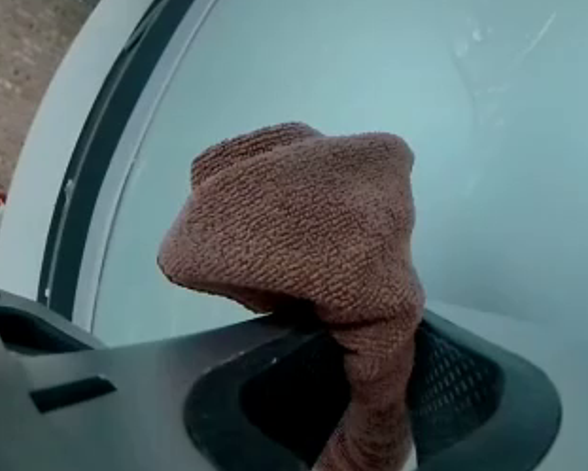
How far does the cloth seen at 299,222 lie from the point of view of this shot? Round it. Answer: Its depth is about 7 centimeters.
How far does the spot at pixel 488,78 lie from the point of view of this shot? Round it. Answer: Its depth is about 14 centimeters.
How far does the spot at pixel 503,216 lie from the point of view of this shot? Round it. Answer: Its depth is about 13 centimeters.
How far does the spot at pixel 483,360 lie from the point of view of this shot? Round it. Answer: Its depth is about 6 centimeters.
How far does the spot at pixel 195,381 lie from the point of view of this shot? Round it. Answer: Its depth is about 6 centimeters.
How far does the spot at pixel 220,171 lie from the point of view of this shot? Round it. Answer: Its depth is about 8 centimeters.
